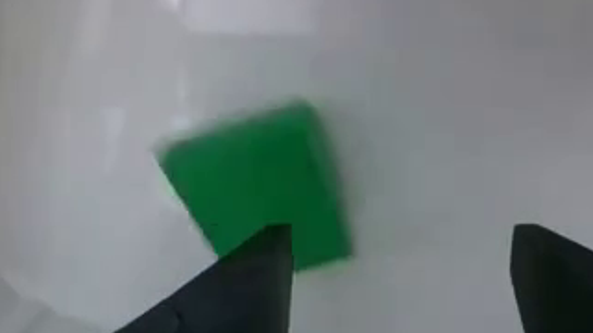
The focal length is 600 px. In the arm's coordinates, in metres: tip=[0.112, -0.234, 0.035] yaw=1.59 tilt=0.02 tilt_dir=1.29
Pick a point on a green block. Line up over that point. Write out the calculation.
Green block: pixel (259, 182)
Where the gripper would land: (378, 166)
Error right in the image ≈ -0.028 m
Error up in the image ≈ 0.003 m
Image right, in the arm's axes = (cos(yaw), sin(yaw)) = (cos(1.59), sin(1.59)) = (-0.019, 1.000)
Image up, in the arm's axes = (-sin(yaw), cos(yaw)) = (-1.000, -0.019)
Move = error right × image right + error up × image up = -0.028 × (-0.019, 1.000) + 0.003 × (-1.000, -0.019) = (-0.002, -0.028) m
Target = tip + move = (0.112, -0.234) + (-0.002, -0.028) = (0.110, -0.262) m
Length of the move = √((-0.002)² + (-0.028)²) = 0.028 m
Lined up to begin with (within 0.02 m)? 0.028 ≥ 0.02, so no
